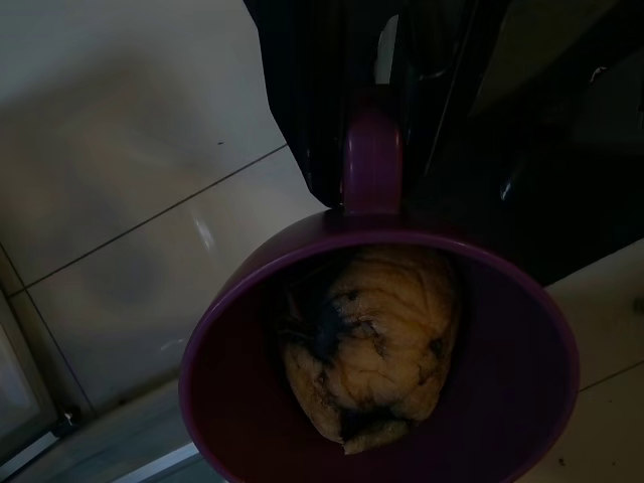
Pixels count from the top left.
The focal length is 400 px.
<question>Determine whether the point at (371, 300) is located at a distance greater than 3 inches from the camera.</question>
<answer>yes</answer>
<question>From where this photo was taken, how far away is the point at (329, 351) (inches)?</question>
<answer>Roughly 4.7 inches.</answer>
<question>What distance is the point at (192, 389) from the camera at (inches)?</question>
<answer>Somewhere near 4.1 inches.</answer>
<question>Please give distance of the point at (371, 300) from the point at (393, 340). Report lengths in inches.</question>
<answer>Around 0.5 inches, point to point.</answer>
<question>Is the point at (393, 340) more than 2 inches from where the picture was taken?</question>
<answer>yes</answer>
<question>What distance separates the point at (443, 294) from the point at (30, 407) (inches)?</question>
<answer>I'd say 27.4 inches.</answer>
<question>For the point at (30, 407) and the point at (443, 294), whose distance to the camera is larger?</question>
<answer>The point at (30, 407) is more distant.</answer>
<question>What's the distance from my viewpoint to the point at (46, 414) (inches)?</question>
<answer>About 23.4 inches from the camera.</answer>
